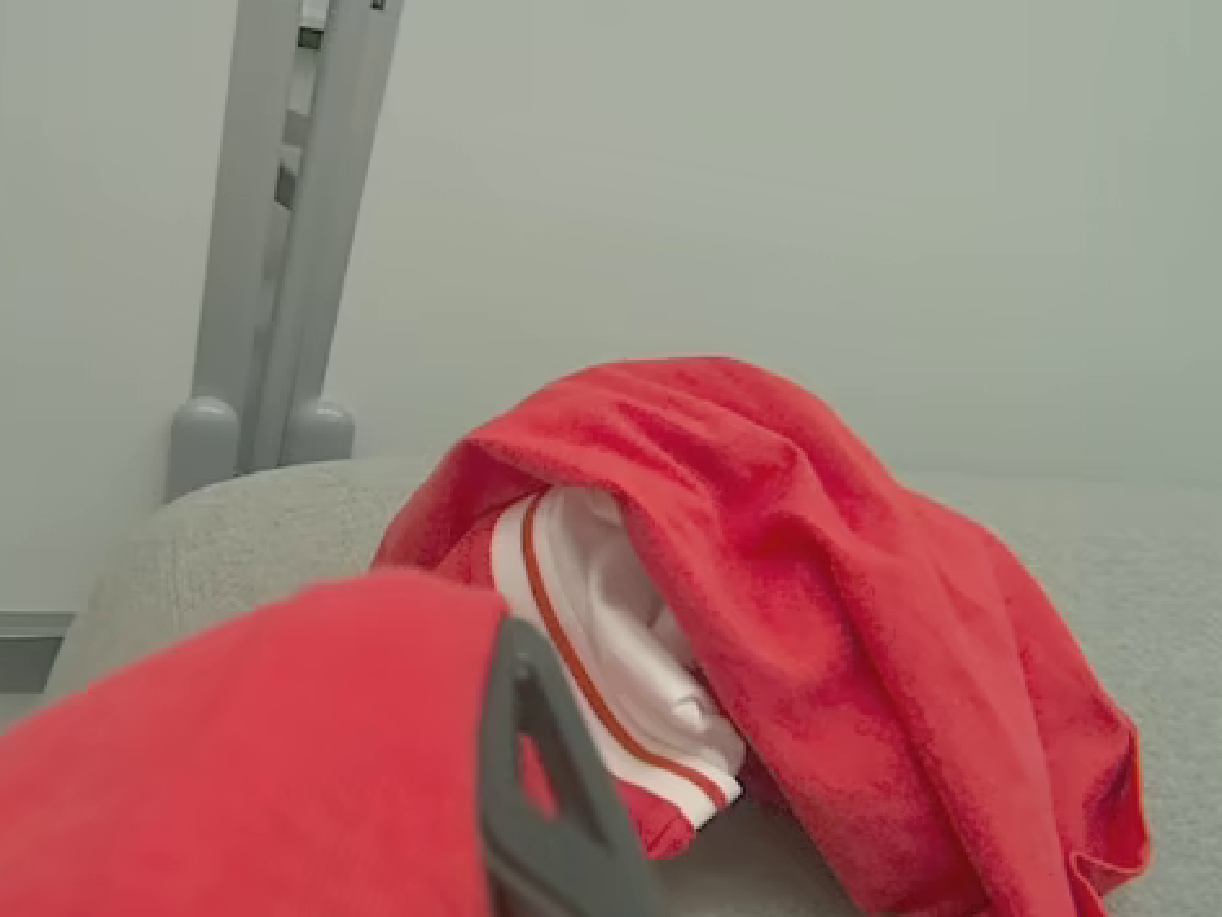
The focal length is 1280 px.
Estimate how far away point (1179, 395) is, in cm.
97.4
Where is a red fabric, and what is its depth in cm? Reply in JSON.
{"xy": [920, 708], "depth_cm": 29.3}
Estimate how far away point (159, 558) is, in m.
0.469
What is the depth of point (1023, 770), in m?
0.300
